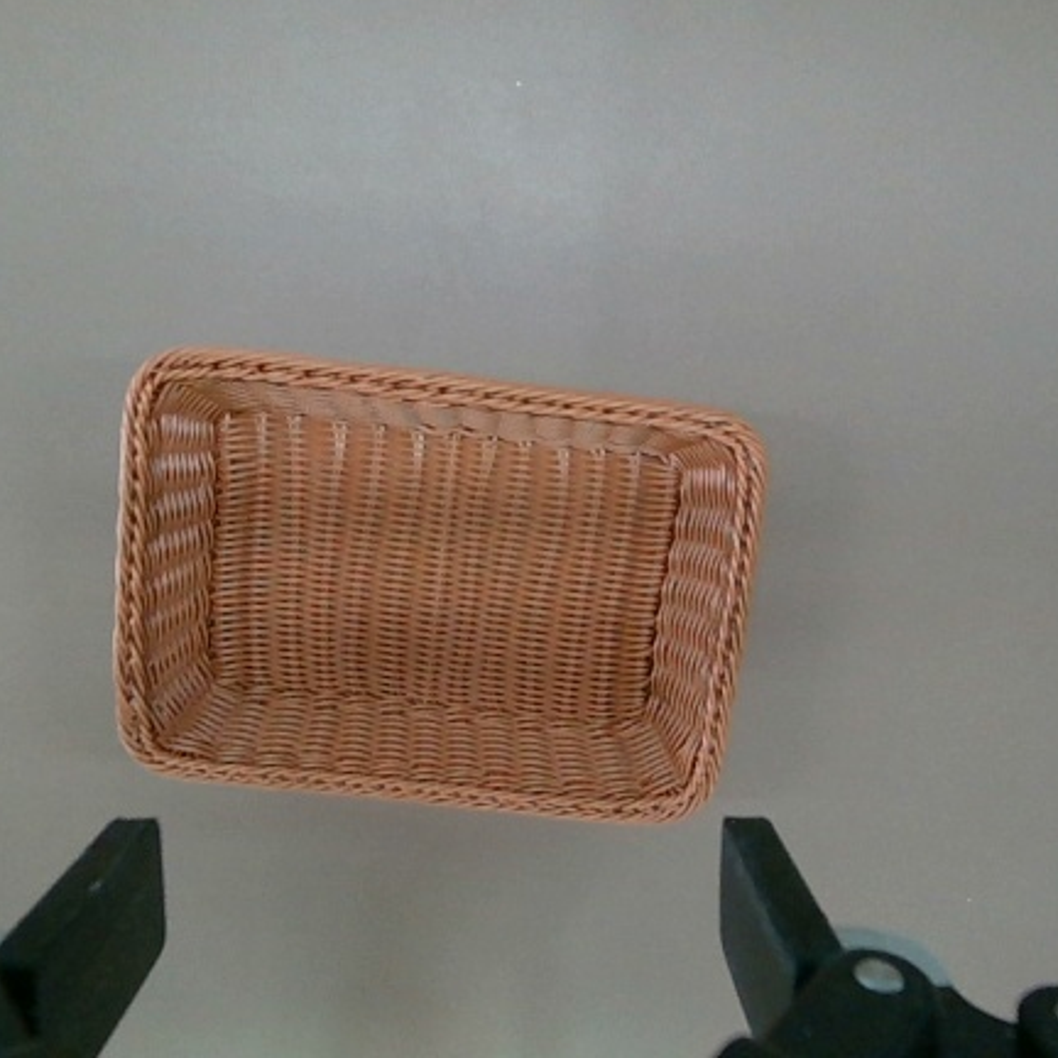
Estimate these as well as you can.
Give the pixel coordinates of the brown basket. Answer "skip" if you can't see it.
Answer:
column 427, row 390
